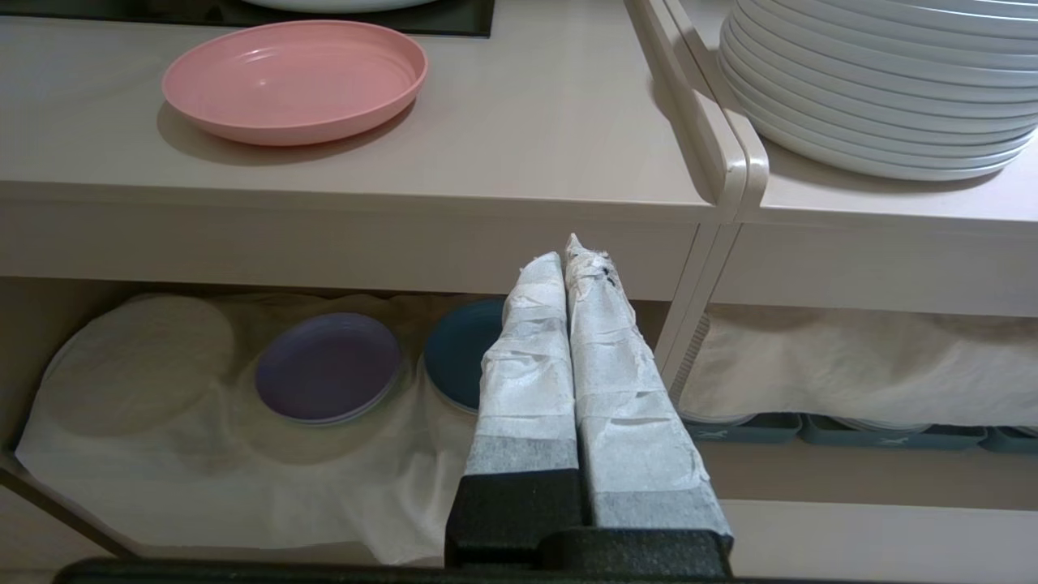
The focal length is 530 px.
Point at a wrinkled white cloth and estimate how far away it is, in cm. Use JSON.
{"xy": [156, 443], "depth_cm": 67.1}
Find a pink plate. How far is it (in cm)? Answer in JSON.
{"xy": [286, 83], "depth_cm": 43.5}
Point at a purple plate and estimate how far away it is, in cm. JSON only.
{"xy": [329, 363], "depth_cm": 75.0}
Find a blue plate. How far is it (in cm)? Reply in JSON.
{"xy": [466, 331], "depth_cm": 77.6}
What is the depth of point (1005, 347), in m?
0.639
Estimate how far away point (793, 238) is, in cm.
36.8
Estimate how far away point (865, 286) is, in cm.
40.6
